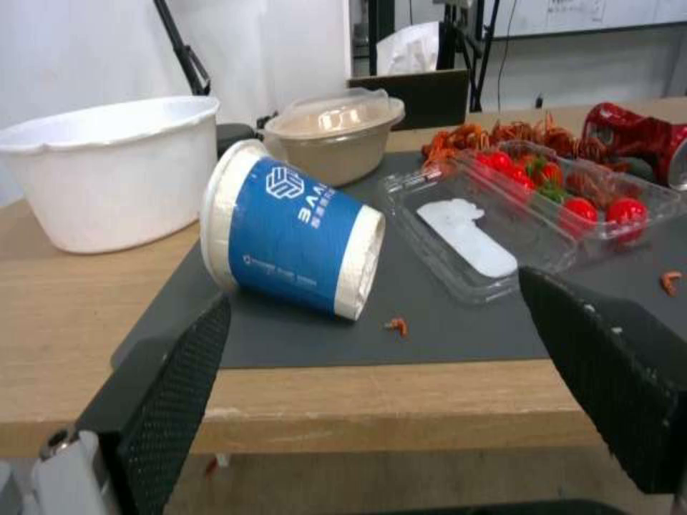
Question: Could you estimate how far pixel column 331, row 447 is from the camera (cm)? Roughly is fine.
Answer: 20

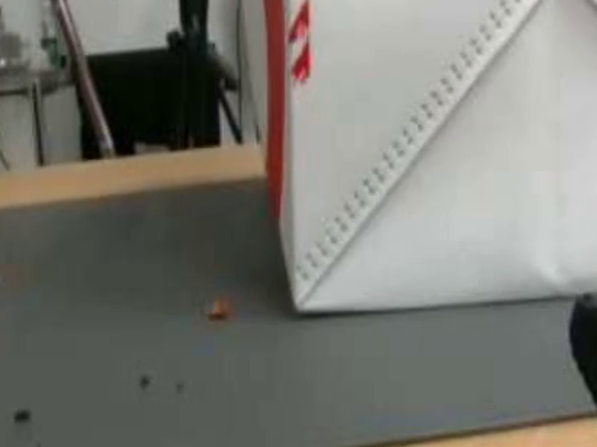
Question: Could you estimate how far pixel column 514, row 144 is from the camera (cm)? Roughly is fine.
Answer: 27

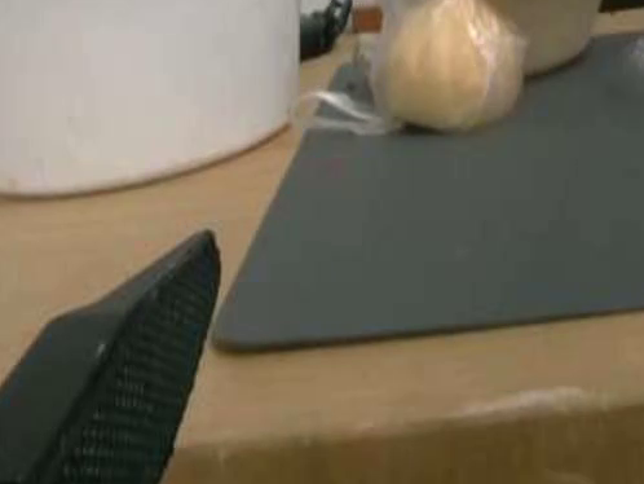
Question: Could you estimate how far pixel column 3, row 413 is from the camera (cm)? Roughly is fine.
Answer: 9

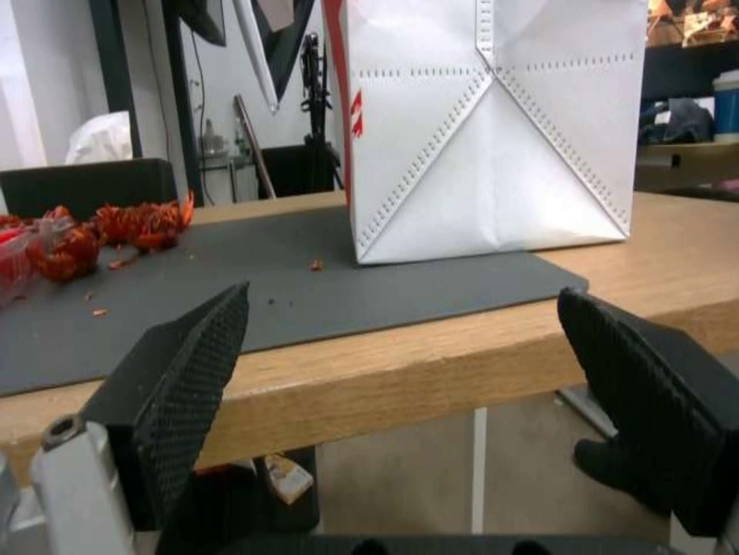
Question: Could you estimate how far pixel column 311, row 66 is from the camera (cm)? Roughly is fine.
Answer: 200

